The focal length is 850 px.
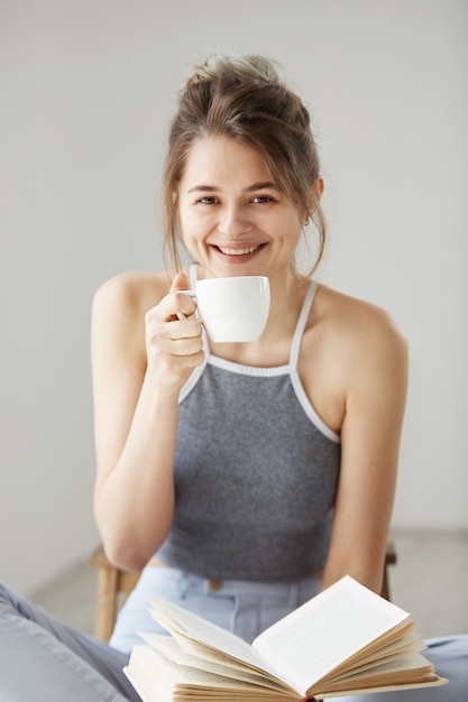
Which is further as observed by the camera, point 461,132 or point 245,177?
point 461,132

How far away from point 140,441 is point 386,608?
516 millimetres

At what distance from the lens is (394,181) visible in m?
3.37

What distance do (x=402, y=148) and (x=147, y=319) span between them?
2416 millimetres

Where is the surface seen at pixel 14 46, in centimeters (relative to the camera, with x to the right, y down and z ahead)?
(-67, -92, 256)

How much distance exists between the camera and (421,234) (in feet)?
11.1

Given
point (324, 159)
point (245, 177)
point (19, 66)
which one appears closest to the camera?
point (245, 177)

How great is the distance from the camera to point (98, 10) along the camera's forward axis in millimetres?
2895

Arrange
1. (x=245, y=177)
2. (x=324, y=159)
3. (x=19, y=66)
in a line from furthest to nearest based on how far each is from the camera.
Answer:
(x=324, y=159), (x=19, y=66), (x=245, y=177)

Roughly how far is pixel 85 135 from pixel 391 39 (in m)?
1.29

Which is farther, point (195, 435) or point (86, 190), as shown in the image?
point (86, 190)

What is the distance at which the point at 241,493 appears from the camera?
146 centimetres

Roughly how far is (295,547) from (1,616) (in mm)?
599

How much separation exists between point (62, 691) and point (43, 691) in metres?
0.02

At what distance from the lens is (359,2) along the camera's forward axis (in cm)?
325

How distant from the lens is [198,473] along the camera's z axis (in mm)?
1464

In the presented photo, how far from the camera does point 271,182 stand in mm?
1312

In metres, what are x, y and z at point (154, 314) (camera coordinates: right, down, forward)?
(-0.11, -0.05, 1.20)

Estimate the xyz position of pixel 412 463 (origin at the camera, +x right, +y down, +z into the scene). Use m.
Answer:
(0.74, 0.47, 3.53)

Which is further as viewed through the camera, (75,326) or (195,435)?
(75,326)

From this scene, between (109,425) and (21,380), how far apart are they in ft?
4.04

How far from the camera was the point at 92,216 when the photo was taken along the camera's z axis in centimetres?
294

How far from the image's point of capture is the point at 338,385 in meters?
1.46
